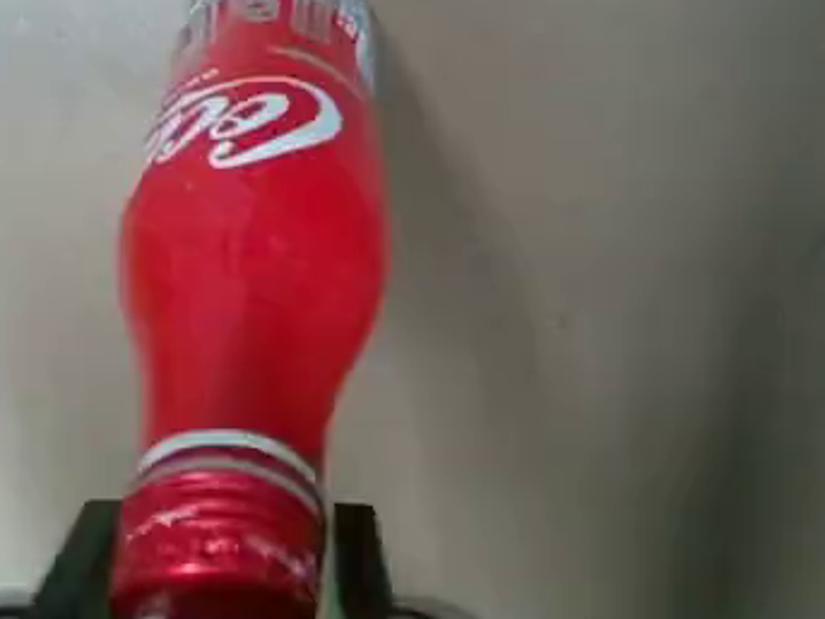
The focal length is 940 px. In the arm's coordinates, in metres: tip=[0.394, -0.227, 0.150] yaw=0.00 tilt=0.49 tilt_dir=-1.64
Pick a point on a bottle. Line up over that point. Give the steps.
Bottle: at (253, 237)
Where the gripper would land: (277, 122)
Gap right in the image ≈ 0.004 m
Gap up in the image ≈ 0.045 m, after correcting for the viewing angle (in raw pixels, the point is below the landing spot)
Image right, in the arm's axes = (cos(yaw), sin(yaw)) = (cos(0.00), sin(0.00)) = (1.000, 0.000)
Image up, in the arm's axes = (-sin(yaw), cos(yaw)) = (0.000, 1.000)
Move = gap right * image right + gap up * image up = 0.004 * (1.000, 0.000) + 0.045 * (0.000, 1.000) = (0.004, 0.045) m
New position = tip + move = (0.394, -0.227) + (0.004, 0.045) = (0.398, -0.182) m
Length of the move = sqrt(0.004^2 + 0.045^2) = 0.045 m
Lined up already (within 0.02 m)? 0.045 >= 0.02, so no
